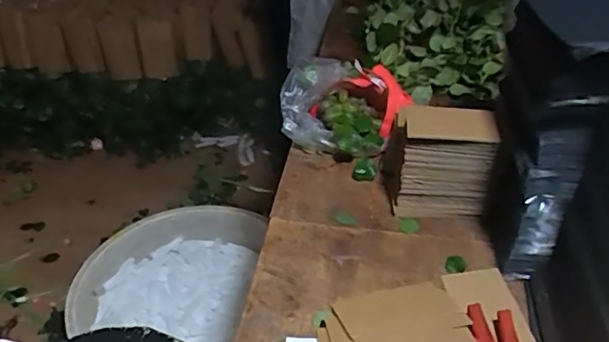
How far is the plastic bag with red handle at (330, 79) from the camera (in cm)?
99.4
